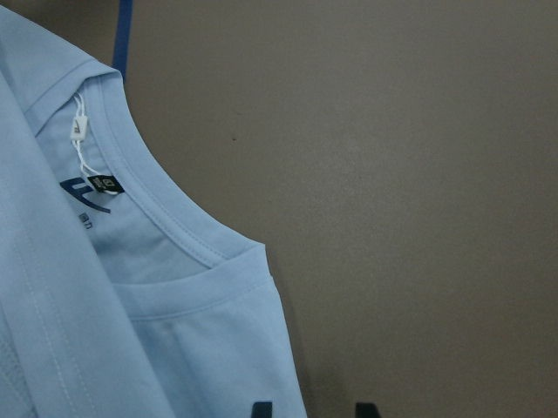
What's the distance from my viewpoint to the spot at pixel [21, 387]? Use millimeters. About 176 millimeters from the camera.
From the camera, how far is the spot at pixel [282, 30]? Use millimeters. Approximately 305 millimeters.
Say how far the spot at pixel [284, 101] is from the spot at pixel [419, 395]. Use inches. Close to 7.4 inches.
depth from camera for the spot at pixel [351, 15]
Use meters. Looks like 0.316 meters.
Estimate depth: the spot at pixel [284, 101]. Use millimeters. Close to 269 millimeters.
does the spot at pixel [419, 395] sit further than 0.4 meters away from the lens No.
